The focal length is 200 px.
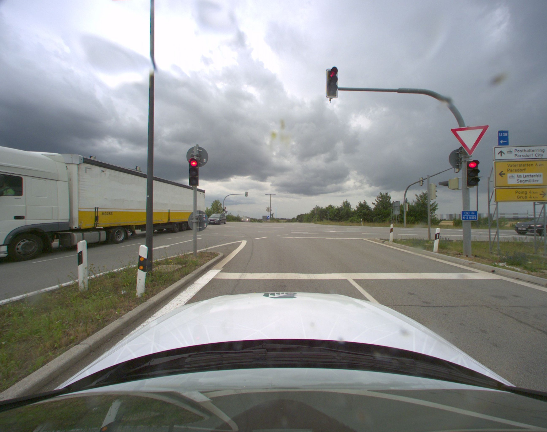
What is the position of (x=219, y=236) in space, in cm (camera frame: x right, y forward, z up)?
(-389, 1385, -147)

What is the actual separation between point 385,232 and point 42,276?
20896 millimetres

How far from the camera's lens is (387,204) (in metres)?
41.0

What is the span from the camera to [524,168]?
331 inches

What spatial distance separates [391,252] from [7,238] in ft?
44.3

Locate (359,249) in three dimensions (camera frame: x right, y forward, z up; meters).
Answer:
(3.63, 9.01, -1.53)

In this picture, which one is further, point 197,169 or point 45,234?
point 45,234

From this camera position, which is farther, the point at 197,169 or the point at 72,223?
the point at 72,223

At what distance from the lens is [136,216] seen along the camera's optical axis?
12095 millimetres

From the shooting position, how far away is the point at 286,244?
10721 mm

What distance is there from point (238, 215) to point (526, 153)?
207ft

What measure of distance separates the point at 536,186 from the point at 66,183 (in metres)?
19.2

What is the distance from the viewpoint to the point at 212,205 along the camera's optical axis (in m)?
49.6

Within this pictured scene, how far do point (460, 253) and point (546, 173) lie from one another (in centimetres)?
510

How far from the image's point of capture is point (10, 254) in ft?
21.8

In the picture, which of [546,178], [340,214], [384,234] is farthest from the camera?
[340,214]

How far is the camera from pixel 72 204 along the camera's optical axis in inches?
336

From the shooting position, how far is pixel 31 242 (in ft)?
23.8

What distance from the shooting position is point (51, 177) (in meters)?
7.81

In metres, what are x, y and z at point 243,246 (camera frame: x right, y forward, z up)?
(-1.65, 9.84, -1.51)

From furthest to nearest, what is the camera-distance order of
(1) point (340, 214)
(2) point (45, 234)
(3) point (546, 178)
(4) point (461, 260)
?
(1) point (340, 214) → (3) point (546, 178) → (2) point (45, 234) → (4) point (461, 260)

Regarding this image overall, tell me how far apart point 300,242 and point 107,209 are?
1003 cm
